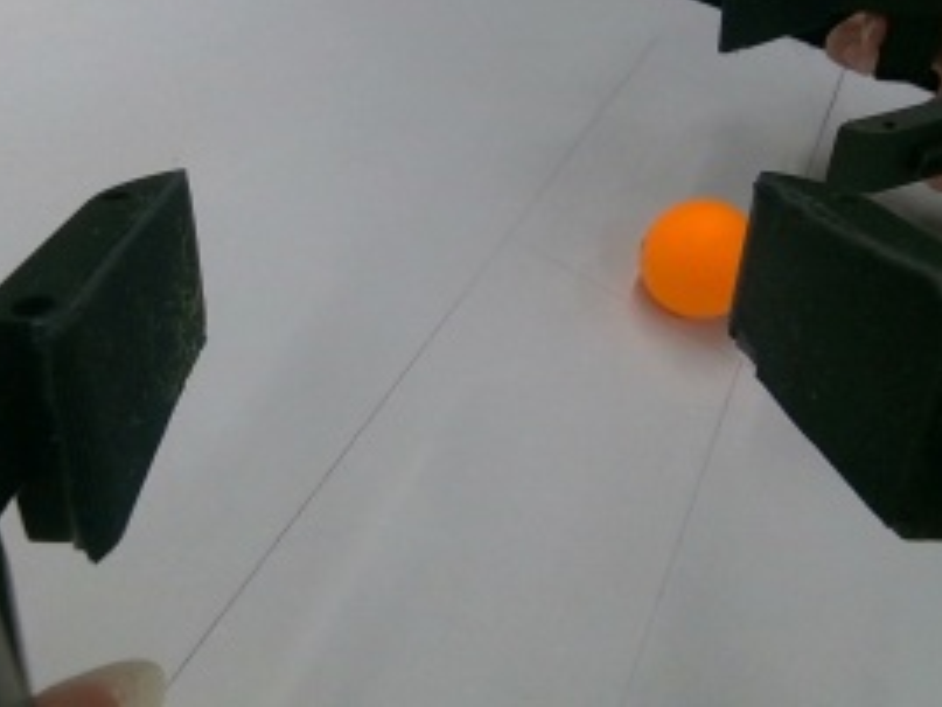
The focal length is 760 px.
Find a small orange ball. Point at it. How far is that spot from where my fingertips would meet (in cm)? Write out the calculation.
Where the fingertips would meet: at (453, 254), depth ≈ 10.8 cm
Small orange ball: at (695, 232), depth ≈ 24.8 cm
Ahead = object depth - fingertip depth = 24.8 - 10.8 = 14.0 cm
Right of the fingertips ≈ 8.5 cm
Down from the fingertips ≈ -1.3 cm
Straight-line distance = sqrt(ahead^2 + right^2 + down^2) = sqrt(14.0^2 + 8.5^2 + (-1.3)^2) = 16.4 cm
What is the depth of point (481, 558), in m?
0.199
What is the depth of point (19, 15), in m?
0.318
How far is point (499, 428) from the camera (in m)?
0.226
